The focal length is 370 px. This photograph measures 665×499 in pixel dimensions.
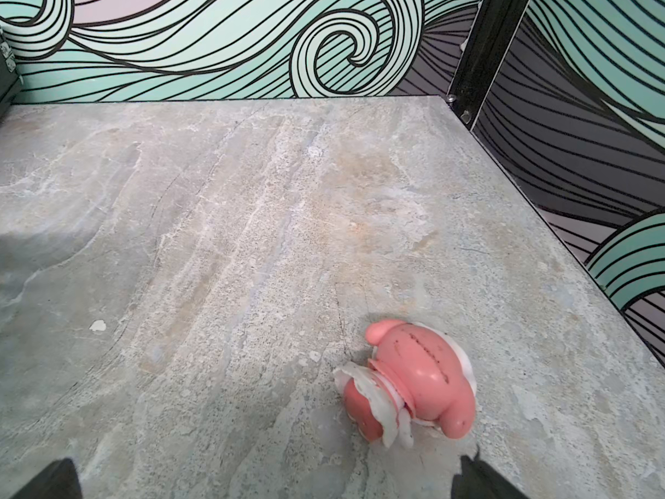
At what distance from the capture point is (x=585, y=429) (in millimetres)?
211

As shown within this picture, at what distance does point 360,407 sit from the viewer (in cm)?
17.2

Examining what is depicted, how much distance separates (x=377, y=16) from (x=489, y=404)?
37.1 cm

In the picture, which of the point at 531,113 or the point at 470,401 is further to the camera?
the point at 531,113

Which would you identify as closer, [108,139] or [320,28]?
[108,139]

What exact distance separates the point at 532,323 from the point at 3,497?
298 millimetres

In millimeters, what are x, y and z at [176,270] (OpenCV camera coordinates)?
(-103, 13, 230)

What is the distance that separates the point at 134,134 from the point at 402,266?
0.26m

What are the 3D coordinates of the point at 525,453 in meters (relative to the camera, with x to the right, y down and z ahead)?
(0.092, 0.094, 0.194)

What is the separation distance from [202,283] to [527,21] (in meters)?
0.39

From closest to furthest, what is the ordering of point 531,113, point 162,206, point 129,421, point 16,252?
point 129,421
point 16,252
point 162,206
point 531,113

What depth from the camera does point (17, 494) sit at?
63 millimetres

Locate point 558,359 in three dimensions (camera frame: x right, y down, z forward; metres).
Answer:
(0.130, 0.061, 0.241)

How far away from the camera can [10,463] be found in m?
0.14

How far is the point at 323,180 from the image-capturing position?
12.83 inches

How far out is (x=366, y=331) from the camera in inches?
8.31

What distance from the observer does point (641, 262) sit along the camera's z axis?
30.8 centimetres

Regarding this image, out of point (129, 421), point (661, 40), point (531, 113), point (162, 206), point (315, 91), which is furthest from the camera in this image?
point (315, 91)

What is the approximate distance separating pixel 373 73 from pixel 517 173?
18.7cm

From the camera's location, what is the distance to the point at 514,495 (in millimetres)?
80

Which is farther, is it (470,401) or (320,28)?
(320,28)

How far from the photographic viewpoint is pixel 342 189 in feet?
1.06

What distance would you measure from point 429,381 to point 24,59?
0.46 m
